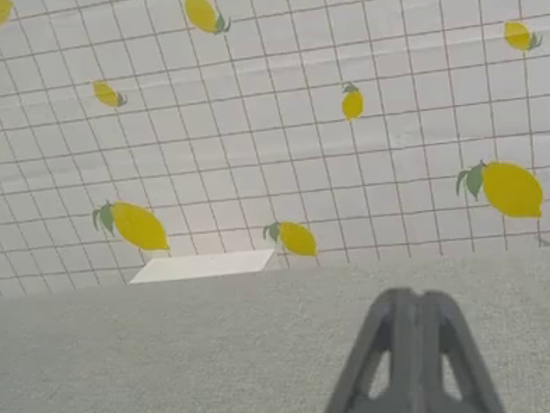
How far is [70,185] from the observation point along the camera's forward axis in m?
1.166

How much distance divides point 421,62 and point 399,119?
0.281ft

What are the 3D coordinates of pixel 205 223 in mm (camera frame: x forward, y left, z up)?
(1122, 104, -28)

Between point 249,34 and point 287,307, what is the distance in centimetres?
59.1

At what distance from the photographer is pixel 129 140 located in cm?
109.8

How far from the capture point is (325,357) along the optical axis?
38.9 centimetres

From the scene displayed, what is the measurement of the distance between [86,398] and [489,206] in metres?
0.694

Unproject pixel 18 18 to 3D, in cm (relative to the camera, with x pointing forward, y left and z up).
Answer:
(106.5, 35.4, 26.4)

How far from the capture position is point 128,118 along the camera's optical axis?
3.548 feet

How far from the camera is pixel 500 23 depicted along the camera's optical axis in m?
0.861

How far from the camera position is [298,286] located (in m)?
0.498

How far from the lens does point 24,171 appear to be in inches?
46.44

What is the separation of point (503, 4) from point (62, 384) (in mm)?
688

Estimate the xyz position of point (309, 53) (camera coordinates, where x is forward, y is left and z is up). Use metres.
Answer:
(0.957, -0.052, 0.206)

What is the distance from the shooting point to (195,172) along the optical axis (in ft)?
3.569

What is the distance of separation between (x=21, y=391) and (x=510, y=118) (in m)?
0.694

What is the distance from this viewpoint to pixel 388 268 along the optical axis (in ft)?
1.627
